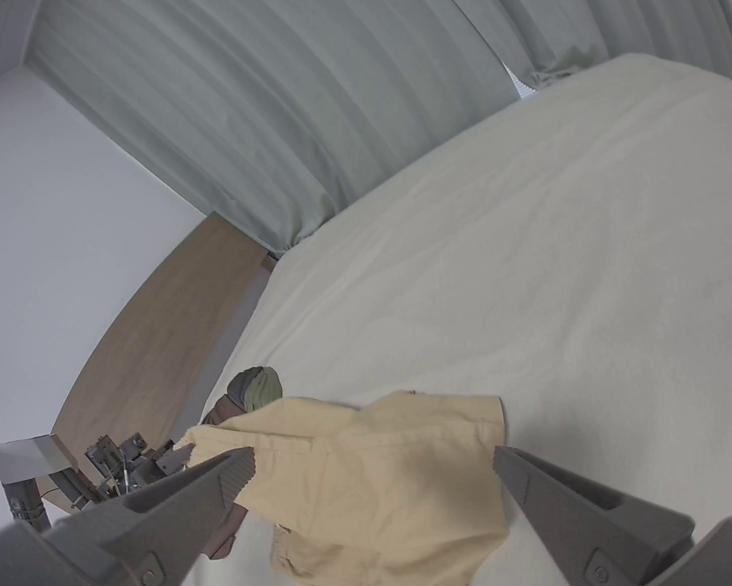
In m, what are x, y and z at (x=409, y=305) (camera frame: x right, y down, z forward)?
(0.073, 0.021, 0.427)

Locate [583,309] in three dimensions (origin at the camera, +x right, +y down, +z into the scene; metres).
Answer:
(0.228, 0.012, 0.219)

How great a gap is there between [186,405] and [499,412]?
3.611 ft

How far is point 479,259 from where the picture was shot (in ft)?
1.25

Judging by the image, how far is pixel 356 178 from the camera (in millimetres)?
1138

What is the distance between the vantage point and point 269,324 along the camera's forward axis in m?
0.87

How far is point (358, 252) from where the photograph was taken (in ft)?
2.41

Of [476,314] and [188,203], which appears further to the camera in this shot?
[188,203]

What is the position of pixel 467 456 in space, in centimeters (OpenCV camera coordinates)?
(8.5, 13.5, 18.0)

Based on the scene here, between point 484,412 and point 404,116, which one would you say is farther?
point 404,116

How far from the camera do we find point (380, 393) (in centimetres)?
34.5

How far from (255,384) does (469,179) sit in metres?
0.72

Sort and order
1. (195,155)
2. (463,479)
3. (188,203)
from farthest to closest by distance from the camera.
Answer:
(188,203), (195,155), (463,479)

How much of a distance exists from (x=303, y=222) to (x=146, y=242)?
2.638 feet

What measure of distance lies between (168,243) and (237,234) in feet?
1.24

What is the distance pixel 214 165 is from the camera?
3.719 feet

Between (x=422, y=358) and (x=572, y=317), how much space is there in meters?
0.19

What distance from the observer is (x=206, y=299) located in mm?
1088

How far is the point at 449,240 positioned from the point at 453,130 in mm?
752

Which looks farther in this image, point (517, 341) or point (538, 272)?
point (538, 272)

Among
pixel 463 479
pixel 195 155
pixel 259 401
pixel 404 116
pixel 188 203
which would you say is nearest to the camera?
pixel 463 479

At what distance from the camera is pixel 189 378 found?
878 millimetres

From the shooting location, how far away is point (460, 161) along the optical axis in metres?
0.70
